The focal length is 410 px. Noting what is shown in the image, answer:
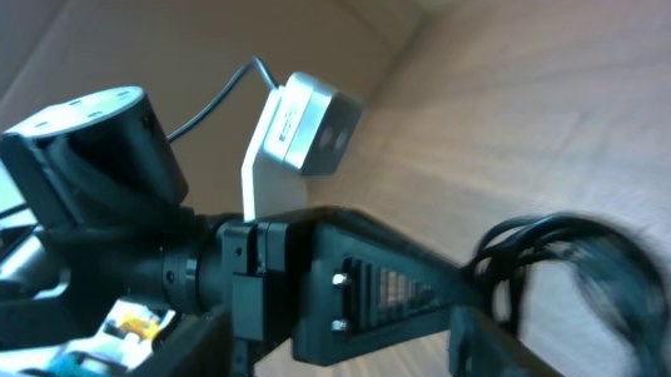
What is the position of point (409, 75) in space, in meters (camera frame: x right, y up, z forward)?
(0.145, 0.219, 0.779)

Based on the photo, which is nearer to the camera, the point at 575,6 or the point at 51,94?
the point at 575,6

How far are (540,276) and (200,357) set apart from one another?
0.927ft

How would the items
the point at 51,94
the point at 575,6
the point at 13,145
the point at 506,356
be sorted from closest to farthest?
the point at 506,356
the point at 13,145
the point at 575,6
the point at 51,94

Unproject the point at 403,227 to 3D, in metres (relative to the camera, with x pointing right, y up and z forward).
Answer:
(0.083, -0.047, 0.492)

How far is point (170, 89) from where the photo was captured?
839 mm

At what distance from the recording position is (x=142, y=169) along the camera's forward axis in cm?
19.7

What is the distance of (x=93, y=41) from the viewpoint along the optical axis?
806 millimetres

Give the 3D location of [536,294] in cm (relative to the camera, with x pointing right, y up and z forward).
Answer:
(14.5, -7.7, 29.0)

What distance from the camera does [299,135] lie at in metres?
0.180

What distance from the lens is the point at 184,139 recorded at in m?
0.864

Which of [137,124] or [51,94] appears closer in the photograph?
[137,124]

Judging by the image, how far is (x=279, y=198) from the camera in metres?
0.198

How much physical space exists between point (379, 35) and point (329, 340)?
83.5cm

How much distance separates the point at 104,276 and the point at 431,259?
0.576ft

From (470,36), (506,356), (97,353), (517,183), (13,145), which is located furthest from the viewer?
(97,353)

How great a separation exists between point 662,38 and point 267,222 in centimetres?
35.7

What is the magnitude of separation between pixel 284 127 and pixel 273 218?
4.1cm

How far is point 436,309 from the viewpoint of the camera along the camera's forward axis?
0.173 meters

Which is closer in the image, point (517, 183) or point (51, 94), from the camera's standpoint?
point (517, 183)

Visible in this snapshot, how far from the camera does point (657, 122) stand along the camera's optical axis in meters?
0.282

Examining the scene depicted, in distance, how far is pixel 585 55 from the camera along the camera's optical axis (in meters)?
0.386
